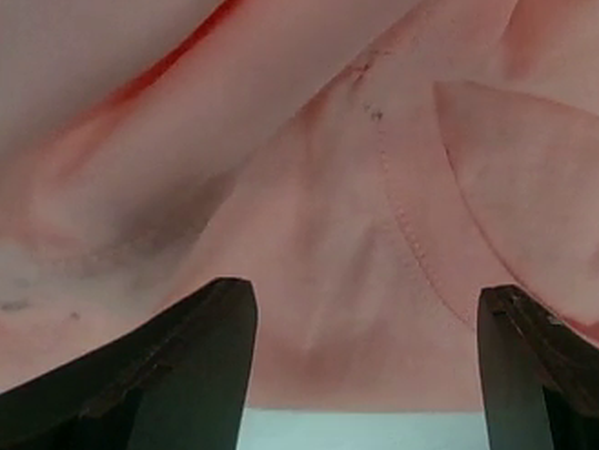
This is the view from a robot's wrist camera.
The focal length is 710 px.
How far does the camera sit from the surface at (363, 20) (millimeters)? 123 mm
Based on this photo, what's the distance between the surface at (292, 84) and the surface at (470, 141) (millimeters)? 68 mm
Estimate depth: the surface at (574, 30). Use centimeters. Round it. 16 cm
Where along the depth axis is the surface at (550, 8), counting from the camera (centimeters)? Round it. 15 cm
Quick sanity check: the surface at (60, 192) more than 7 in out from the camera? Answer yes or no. no
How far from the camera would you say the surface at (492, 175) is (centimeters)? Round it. 18 cm
